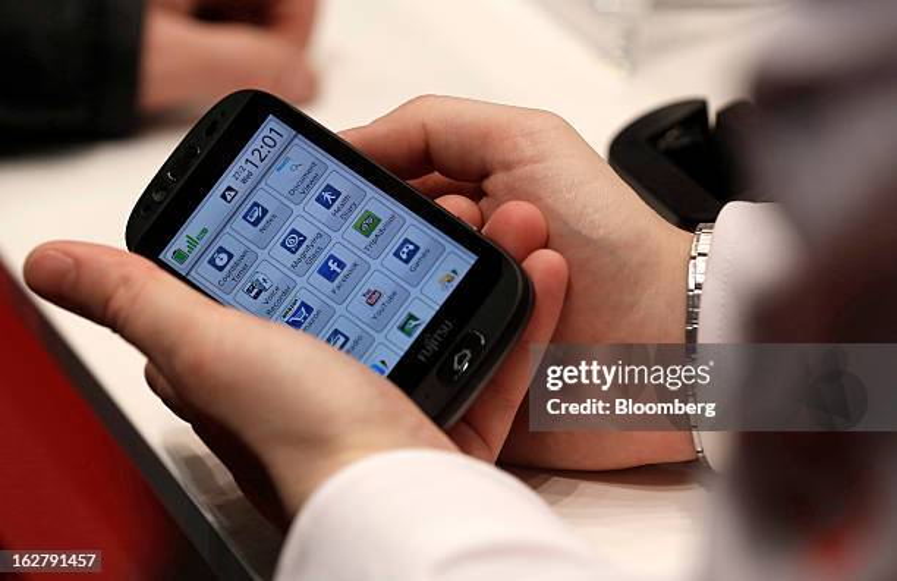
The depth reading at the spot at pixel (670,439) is 0.558 m.
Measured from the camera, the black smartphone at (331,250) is 0.541 m away.
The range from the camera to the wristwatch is 0.553 m.
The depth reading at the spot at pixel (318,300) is 0.536 m.
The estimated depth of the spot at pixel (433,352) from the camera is 0.521 m.
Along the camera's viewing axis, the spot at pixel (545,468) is 0.560 m out.
